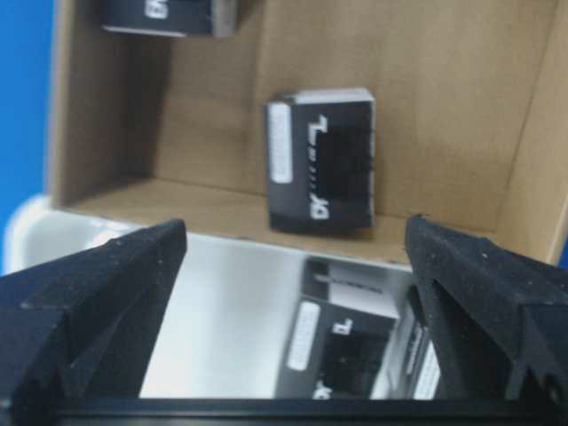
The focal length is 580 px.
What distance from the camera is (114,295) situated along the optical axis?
0.356ft

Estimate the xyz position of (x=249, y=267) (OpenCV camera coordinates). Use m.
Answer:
(-0.017, 0.026, 0.323)

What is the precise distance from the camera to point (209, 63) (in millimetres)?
293

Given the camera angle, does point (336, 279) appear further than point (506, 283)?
Yes

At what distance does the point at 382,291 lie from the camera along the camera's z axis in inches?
11.43

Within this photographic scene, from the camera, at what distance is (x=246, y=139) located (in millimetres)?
302

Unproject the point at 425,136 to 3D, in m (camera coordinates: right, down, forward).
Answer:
(0.074, -0.043, 0.294)

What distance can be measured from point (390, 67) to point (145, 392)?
0.236 meters

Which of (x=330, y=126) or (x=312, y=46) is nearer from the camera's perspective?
(x=330, y=126)

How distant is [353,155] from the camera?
0.247m

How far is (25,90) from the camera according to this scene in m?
0.307

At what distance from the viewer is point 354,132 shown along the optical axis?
0.800 feet

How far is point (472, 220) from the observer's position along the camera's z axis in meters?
0.303

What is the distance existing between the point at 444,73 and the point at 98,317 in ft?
0.763

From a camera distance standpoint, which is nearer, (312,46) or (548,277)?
(548,277)

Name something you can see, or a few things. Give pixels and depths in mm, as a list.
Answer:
- box (320, 161): 248 mm

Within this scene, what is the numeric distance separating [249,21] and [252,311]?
0.157 m

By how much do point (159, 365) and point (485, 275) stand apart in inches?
10.68
